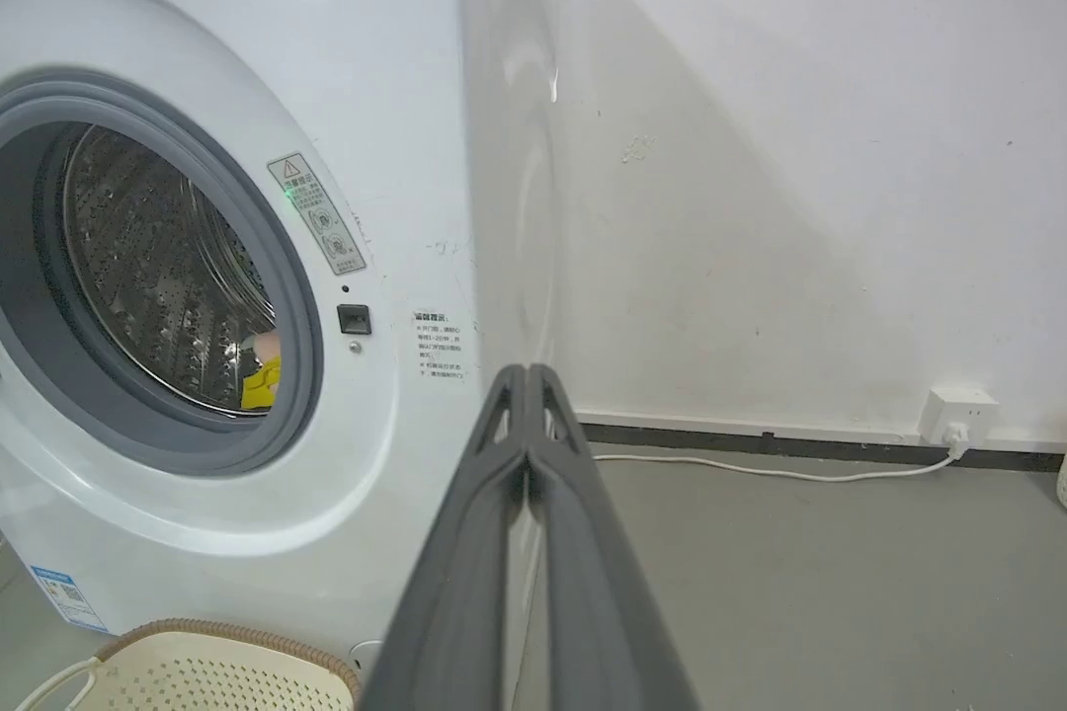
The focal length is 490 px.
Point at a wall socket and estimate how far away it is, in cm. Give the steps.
Position in the image: (963, 406)
Edge pixels: (922, 415), (994, 417)
Size in pixels = √((994 − 922)² + (417 − 415)²) = 72 px
True size ≈ 11.3 cm
Depth = focal length × true size / size in pixels = 490 × 11.3 / 72 = 76.9 cm
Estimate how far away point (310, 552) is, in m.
0.44
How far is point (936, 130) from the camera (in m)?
0.66
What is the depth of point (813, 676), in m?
0.56
